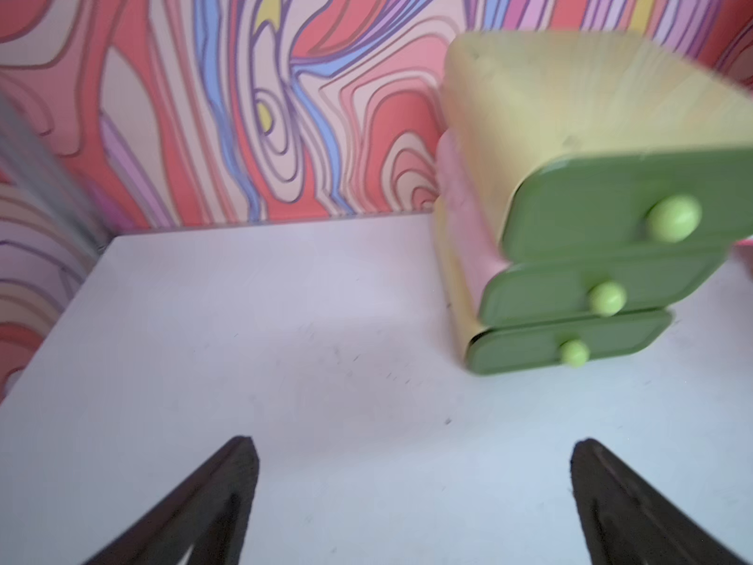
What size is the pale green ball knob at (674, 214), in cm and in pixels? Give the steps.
True size ≈ 2.6 cm
Opposite edges: (674, 196), (674, 242)
Apparent size = 242 − 196 = 46 px
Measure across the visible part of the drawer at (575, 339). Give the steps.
True size ≈ 19.6 cm
Opposite edges: (466, 354), (666, 327)
Apparent size = √((666 − 466)² + (354 − 327)²) = 202 px
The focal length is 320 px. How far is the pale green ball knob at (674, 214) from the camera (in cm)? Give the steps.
Depth = focal length × true size ÷ apparent size = 320 × 2.6 ÷ 46 = 18.1 cm
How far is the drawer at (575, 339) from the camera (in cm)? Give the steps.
Depth = focal length × true size ÷ apparent size = 320 × 19.6 ÷ 202 = 31.0 cm
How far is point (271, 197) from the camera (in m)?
0.473
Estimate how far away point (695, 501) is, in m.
0.254
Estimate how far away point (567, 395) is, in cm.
30.8
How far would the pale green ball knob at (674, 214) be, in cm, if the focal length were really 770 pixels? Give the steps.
Depth = focal length × true size ÷ apparent size = 770 × 2.6 ÷ 46 = 43.5 cm
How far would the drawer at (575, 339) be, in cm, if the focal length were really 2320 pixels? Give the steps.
Depth = focal length × true size ÷ apparent size = 2320 × 19.6 ÷ 202 = 225.1 cm
